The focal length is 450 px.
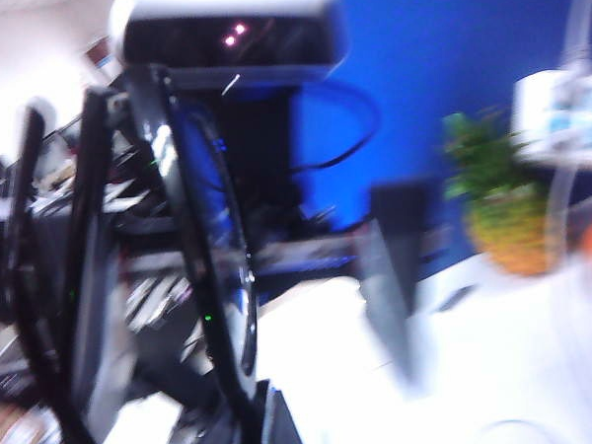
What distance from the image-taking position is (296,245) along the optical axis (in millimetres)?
193

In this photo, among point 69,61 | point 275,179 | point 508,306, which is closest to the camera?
point 275,179

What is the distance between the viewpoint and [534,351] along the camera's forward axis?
476mm

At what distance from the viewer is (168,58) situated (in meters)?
0.143

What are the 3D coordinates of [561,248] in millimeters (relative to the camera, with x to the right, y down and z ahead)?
(327, 32, 554)

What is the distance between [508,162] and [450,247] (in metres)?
0.174

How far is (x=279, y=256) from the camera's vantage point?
19.2 cm

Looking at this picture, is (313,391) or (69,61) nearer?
(313,391)

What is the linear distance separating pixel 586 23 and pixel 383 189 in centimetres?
45.5

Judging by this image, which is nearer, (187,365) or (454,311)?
(187,365)

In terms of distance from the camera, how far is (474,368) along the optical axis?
0.499m

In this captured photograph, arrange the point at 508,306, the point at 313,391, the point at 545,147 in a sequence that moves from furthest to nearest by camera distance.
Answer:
the point at 313,391
the point at 508,306
the point at 545,147

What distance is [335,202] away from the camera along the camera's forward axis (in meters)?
0.573

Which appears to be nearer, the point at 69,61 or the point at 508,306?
the point at 508,306

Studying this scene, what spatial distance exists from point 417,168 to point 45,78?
5.433 m

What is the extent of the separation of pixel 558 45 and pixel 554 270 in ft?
0.834

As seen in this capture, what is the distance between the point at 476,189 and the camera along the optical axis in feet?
1.632

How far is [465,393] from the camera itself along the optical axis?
1.586 feet

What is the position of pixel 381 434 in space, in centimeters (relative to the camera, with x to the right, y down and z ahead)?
(9.5, 23.6, 50.1)

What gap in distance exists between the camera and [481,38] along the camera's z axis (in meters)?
0.478

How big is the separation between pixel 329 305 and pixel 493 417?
0.320 meters

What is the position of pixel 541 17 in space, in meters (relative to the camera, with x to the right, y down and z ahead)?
(0.256, -0.213, 0.468)

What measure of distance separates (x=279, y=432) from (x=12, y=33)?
5930 millimetres
